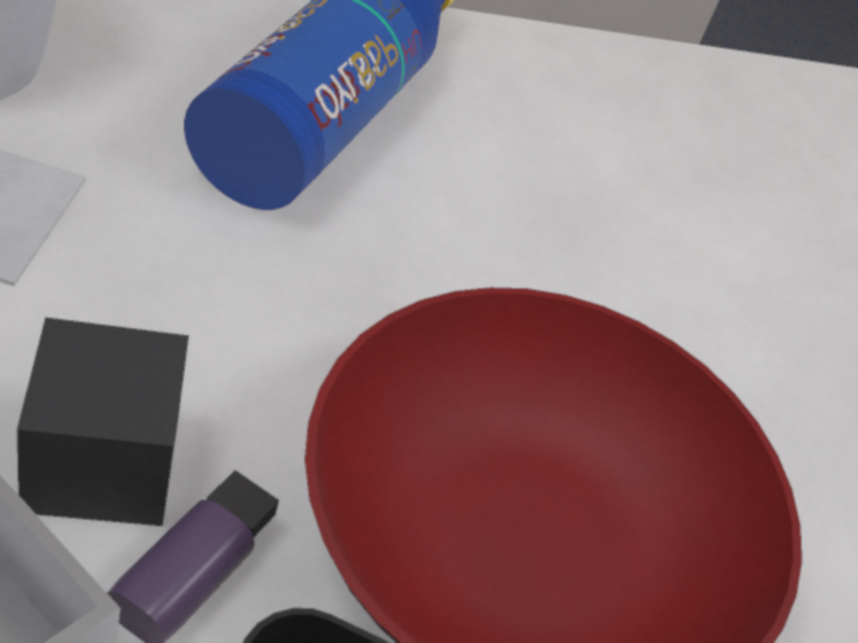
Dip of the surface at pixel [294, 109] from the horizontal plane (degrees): 31
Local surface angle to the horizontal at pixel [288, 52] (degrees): 8
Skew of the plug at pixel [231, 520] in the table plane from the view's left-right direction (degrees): 57
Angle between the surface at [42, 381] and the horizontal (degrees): 0
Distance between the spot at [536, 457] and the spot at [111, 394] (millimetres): 145
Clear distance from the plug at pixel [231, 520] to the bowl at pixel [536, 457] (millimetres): 14
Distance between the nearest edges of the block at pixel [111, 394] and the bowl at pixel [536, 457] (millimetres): 37
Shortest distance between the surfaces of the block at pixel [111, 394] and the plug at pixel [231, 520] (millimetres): 6
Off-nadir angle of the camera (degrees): 44
